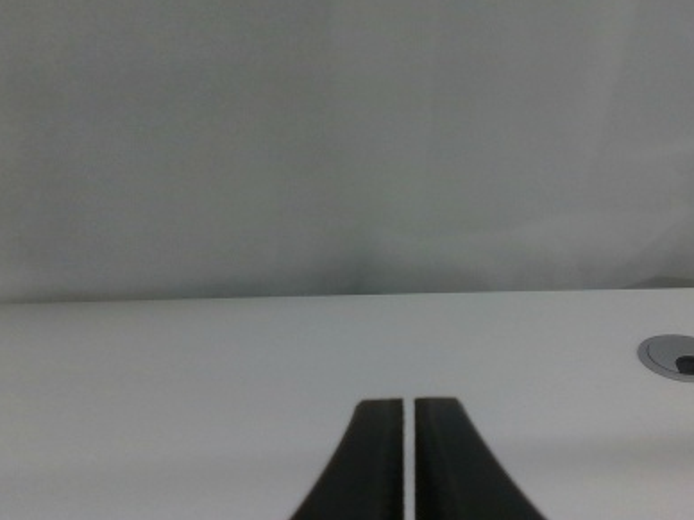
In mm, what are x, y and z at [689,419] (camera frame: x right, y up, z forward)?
(197, -91, 462)

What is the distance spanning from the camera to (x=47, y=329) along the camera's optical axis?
57.4 centimetres

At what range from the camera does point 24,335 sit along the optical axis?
1.860 ft

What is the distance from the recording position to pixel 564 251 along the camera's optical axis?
642mm

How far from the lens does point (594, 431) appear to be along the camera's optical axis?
45.2cm

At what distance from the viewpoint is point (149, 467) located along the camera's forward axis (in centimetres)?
43.5

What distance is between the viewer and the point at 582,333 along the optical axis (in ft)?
1.835

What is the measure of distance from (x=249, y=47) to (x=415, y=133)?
0.133 meters

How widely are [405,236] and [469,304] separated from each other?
0.072m

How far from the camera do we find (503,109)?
1.925ft

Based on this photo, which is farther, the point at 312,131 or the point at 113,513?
the point at 312,131

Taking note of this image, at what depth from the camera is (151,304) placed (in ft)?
1.989

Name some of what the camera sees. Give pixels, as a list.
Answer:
- round grey cable grommet (685, 356)

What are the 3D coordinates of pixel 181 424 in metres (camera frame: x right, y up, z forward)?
(-0.095, -0.094, 0.468)

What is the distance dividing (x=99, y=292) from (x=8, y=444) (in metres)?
0.178

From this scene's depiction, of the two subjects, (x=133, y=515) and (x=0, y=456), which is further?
(x=0, y=456)

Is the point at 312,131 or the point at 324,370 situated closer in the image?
the point at 324,370

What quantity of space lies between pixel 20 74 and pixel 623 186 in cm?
44.5
